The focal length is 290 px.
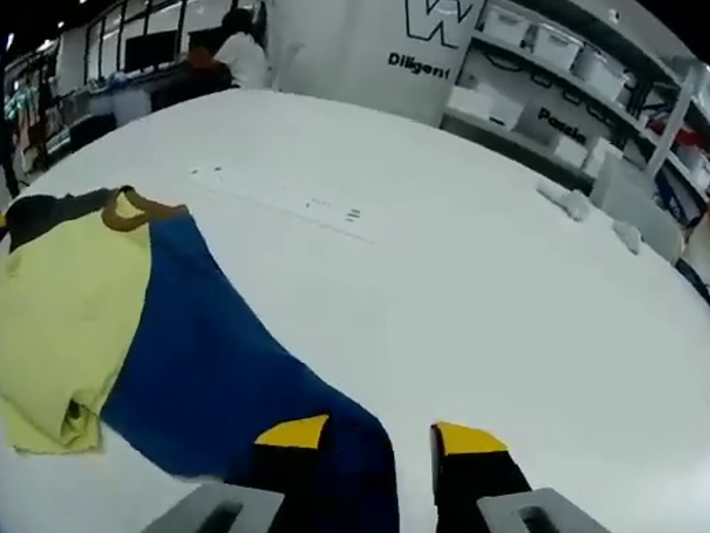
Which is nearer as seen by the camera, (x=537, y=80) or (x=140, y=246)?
(x=140, y=246)

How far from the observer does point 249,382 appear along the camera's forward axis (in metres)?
0.145

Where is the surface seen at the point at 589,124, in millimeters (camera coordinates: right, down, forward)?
(1883, -1242, 1590)

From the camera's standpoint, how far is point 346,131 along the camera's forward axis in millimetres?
541

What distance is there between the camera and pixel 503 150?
1.947 m

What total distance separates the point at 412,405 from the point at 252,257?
0.171 m

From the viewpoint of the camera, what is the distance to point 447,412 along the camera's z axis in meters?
0.161

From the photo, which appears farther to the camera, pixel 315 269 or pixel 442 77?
pixel 442 77

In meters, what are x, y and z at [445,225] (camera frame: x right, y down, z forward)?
(0.106, -0.049, 0.328)

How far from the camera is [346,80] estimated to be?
2113 mm

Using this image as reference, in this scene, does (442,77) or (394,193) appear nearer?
(394,193)

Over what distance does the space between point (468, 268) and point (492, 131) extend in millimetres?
1655

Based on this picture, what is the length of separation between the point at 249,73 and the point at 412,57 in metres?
1.252

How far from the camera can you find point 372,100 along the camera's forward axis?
2.171 meters

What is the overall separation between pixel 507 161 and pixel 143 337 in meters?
0.817

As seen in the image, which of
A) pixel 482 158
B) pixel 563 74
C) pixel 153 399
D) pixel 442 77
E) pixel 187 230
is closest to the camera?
pixel 153 399

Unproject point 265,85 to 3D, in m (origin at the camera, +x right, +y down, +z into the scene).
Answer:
(-0.652, -1.295, 1.713)

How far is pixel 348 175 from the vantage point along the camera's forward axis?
0.381m

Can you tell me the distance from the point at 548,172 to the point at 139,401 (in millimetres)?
2586

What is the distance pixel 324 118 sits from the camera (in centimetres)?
59.4

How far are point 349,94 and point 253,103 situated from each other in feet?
6.112

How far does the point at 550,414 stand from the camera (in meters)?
0.163

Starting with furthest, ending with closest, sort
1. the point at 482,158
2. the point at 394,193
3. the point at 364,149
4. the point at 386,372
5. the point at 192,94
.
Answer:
the point at 192,94, the point at 482,158, the point at 364,149, the point at 394,193, the point at 386,372
